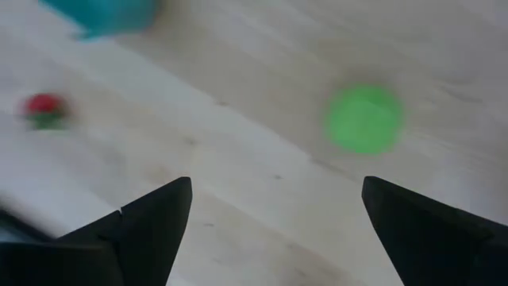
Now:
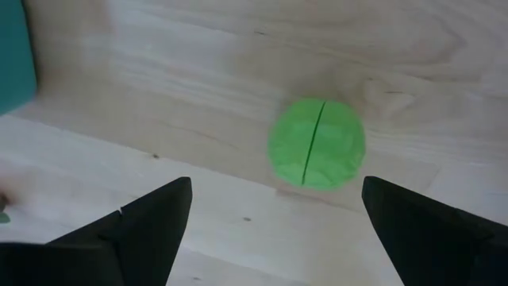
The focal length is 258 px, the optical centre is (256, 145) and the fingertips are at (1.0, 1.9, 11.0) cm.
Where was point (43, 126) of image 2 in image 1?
[134, 55]
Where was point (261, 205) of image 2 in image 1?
[294, 167]
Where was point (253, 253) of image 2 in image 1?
[271, 210]
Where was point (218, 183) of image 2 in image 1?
[265, 140]
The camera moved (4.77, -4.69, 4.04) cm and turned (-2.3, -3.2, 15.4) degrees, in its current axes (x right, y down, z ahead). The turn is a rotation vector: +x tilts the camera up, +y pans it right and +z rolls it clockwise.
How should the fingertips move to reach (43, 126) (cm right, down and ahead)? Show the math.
Match in image 1: (134, 55)
Lens distortion: small
Without the rotation = (134, 55) rotated by (2.3, 3.2, -15.4) degrees = (129, 79)
Parallax in x = 129 − 43 = 86 px
Pixels from centre = 129 − 256 = -127 px
Depth = (focal length × move right − pixels from centre × move ahead) ÷ parallax = (258 × 4.77 − (-127) × 4.04) ÷ 86 = (1230.66 − (-513.08)) ÷ 86 = 1743.74 ÷ 86 = 20.3 cm
Right of the camera ≈ -17.0 cm
Down from the camera ≈ -1.5 cm
From the fingertips = (right, down, depth) − fingertips = (-17.0, -1.5, 20.3) − (1.0, 1.9, 11.0) = (-18.0, -3.4, 9.3) cm
Would closing now pinch that exact spot? no
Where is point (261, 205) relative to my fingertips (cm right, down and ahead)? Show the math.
Match in image 1: (294, 167)
Lens distortion: small
Without the rotation = (294, 167) rotated by (2.3, 3.2, -15.4) degrees = (312, 144)
Parallax in y = 144 − 205 = -61 px
Pixels from centre = 144 − 145 = -1 px
Depth = (focal length × move down − pixels from centre × move ahead) ÷ parallax = (258 × (-4.69) − (-1) × 4.04) ÷ (-61) = (-1210.02 − (-4.04)) ÷ (-61) = -1205.98 ÷ (-61) = 19.8 cm
Right of the camera = (x − centre x) × depth ÷ focal length = (261 − 256) × 19.8 ÷ 258 = 0.4 cm
Down from the camera = (y − centre y) × depth ÷ focal length = (205 − 145) × 19.8 ÷ 258 = 4.6 cm
From the fingertips = (right, down, depth) − fingertips = (0.4, 4.6, 19.8) − (1.0, 1.9, 11.0) = (-0.6, 2.7, 8.8) cm
Would closing now pinch that exact spot? no
